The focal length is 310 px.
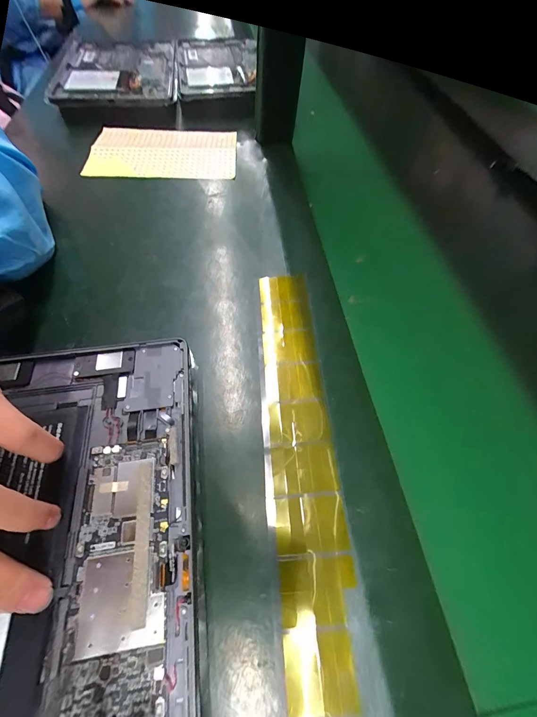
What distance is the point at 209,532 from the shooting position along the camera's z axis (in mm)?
182

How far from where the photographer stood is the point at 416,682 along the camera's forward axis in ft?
0.498

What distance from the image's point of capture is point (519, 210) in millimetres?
551

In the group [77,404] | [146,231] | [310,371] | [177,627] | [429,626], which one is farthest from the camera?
[146,231]

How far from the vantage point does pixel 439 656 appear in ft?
0.515

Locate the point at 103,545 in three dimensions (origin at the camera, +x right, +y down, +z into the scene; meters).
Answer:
(-0.085, 0.096, 0.159)

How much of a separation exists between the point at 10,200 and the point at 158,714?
327 mm

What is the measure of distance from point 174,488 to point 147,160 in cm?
42.7

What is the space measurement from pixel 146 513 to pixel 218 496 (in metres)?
0.042

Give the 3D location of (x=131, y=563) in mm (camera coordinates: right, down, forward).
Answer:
(-69, 103, 156)

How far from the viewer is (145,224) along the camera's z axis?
33.8 centimetres

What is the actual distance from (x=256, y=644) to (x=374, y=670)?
0.196 feet

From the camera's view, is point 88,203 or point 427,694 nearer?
point 427,694

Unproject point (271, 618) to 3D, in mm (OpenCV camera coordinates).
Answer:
(2, 138, 165)

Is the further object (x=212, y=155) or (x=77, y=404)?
(x=212, y=155)

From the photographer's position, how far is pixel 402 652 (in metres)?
0.157

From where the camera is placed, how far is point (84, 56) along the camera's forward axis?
54.9 centimetres

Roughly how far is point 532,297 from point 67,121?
83.6cm

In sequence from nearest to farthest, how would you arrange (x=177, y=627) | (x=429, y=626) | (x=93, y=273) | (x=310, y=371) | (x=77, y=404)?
(x=177, y=627), (x=429, y=626), (x=77, y=404), (x=310, y=371), (x=93, y=273)

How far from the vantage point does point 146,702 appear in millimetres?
131

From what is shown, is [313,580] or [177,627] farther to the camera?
[313,580]

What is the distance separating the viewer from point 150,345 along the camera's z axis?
0.222 metres

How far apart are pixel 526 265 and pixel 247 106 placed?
732mm
